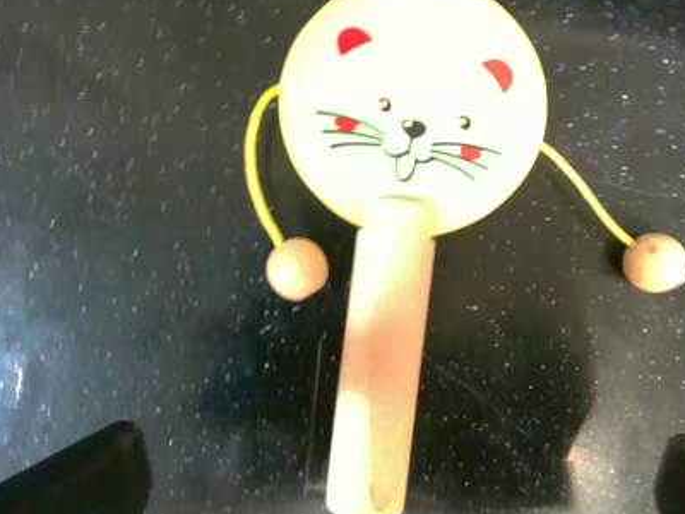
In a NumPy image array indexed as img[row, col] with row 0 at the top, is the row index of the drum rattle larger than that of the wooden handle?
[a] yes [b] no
b
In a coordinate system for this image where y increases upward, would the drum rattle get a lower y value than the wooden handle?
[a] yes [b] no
b
